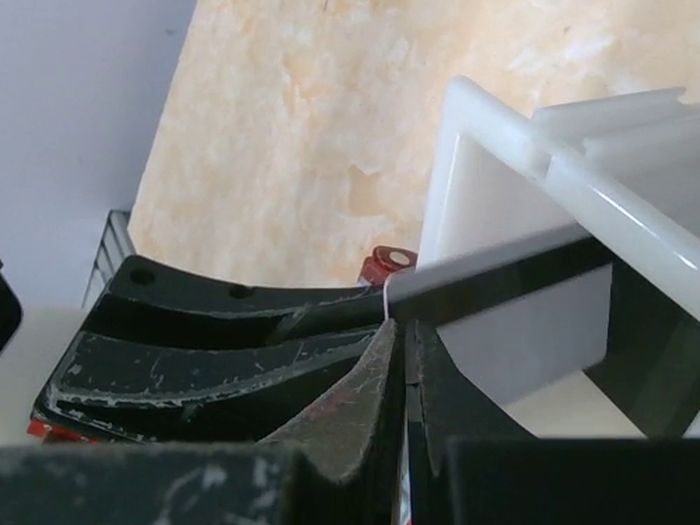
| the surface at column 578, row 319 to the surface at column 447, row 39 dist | 17.7 cm |
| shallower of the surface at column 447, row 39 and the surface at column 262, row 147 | The surface at column 447, row 39 |
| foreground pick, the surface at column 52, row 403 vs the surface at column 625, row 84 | The surface at column 52, row 403 |
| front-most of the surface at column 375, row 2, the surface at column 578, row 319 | The surface at column 578, row 319 |
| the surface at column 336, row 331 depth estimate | 19.5 cm |
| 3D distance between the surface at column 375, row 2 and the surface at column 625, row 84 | 17.8 cm |
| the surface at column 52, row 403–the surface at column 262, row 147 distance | 29.2 cm |
